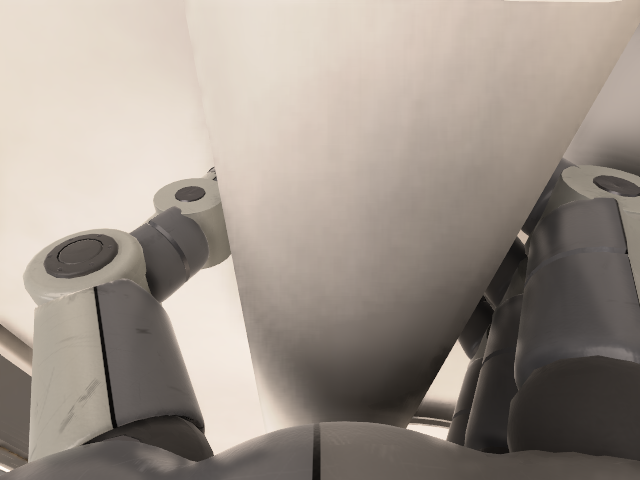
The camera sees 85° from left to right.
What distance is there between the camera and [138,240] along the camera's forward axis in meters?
0.105

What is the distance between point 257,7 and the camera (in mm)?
39

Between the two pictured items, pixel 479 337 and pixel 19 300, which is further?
pixel 19 300

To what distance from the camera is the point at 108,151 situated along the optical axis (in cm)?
19.3

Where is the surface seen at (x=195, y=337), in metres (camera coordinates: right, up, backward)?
(-0.105, -0.082, -0.295)

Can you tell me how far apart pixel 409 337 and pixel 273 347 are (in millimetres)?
43

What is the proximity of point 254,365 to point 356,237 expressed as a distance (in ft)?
0.364

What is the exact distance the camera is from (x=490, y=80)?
33 mm

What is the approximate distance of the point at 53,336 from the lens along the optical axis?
3.05 inches

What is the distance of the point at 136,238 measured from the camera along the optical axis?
106 mm

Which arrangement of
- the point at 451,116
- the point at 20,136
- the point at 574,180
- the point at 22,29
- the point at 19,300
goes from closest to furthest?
1. the point at 451,116
2. the point at 574,180
3. the point at 22,29
4. the point at 20,136
5. the point at 19,300

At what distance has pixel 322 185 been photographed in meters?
0.047

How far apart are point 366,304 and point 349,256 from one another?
0.011 m

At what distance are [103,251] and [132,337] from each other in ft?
0.103

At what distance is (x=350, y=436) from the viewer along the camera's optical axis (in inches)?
1.44

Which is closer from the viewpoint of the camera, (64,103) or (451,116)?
(451,116)

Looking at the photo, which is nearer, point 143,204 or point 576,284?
point 576,284

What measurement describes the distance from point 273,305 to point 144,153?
0.512ft

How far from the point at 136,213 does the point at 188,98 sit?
85mm

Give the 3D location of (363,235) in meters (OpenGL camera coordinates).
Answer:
(0.006, 0.001, -0.049)

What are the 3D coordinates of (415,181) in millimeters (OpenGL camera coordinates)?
(11, 7, -41)

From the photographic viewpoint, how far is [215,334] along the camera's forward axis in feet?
0.957

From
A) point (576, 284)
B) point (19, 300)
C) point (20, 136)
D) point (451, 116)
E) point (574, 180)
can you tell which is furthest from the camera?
point (19, 300)
